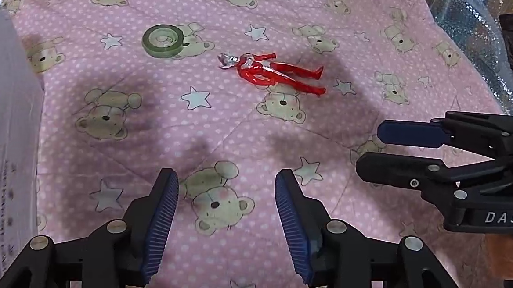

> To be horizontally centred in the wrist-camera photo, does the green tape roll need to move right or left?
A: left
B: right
B
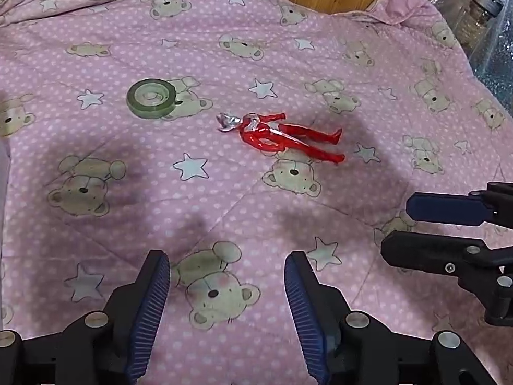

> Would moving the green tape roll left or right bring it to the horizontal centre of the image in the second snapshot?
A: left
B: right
B
